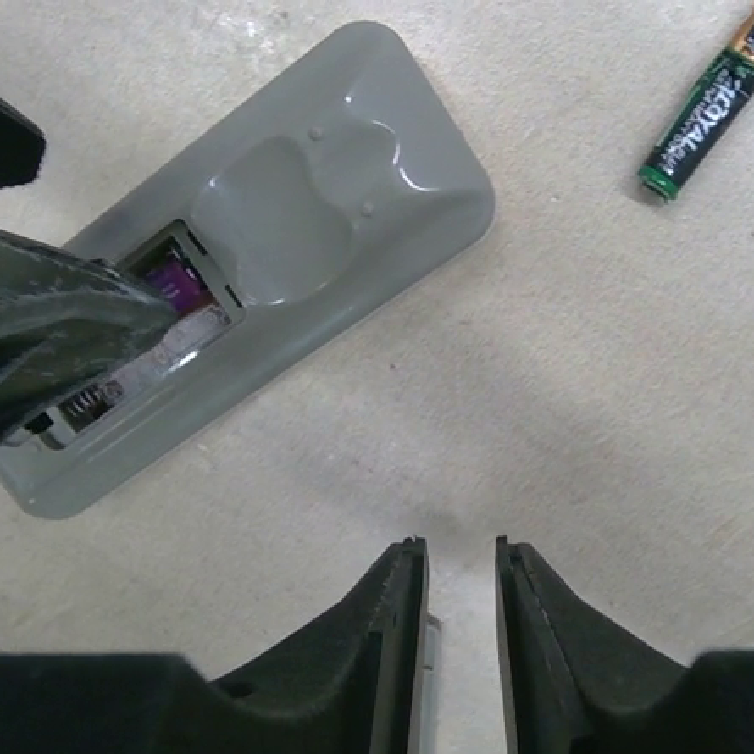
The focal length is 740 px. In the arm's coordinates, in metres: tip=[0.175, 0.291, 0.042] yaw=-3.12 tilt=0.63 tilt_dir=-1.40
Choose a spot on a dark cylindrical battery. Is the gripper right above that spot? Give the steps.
Dark cylindrical battery: at (734, 75)
Going straight down, the gripper lands at: (476, 501)
Offset right in the image: about 0.053 m
Offset up in the image: about 0.093 m
Image right, in the arm's axes = (cos(yaw), sin(yaw)) = (cos(-3.12), sin(-3.12)) = (-1.000, -0.022)
Image up, in the arm's axes = (-sin(yaw), cos(yaw)) = (0.022, -1.000)
Move = offset right * image right + offset up * image up = 0.053 * (-1.000, -0.022) + 0.093 * (0.022, -1.000) = (-0.051, -0.094) m
New position = tip + move = (0.175, 0.291) + (-0.051, -0.094) = (0.124, 0.197) m
Length of the move = sqrt((-0.051)^2 + (-0.094)^2) = 0.107 m
Lined up (within 0.02 m)? 0.107 >= 0.02, so no
